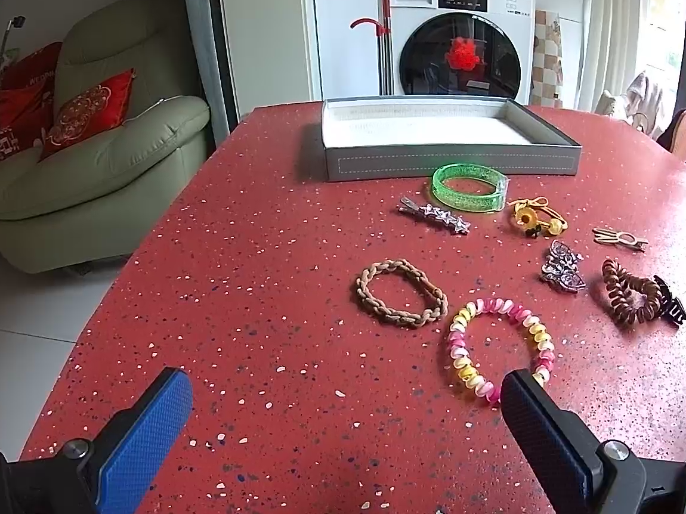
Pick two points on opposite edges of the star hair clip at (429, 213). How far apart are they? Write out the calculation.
True size ≈ 6.3 cm
Opposite edges: (400, 201), (469, 230)
Size in the image = √((469 - 400)² + (230 - 201)²) = 75 px
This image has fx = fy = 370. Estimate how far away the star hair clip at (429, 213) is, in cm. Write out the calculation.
Distance from the camera = focal length · true size / size in the image = 370 · 6.3 / 75 = 31.1 cm
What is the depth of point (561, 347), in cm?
18.8
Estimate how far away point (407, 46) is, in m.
1.208
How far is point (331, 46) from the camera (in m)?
1.264
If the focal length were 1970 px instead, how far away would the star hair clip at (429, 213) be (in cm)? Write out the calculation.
Distance from the camera = focal length · true size / size in the image = 1970 · 6.3 / 75 = 165.5 cm
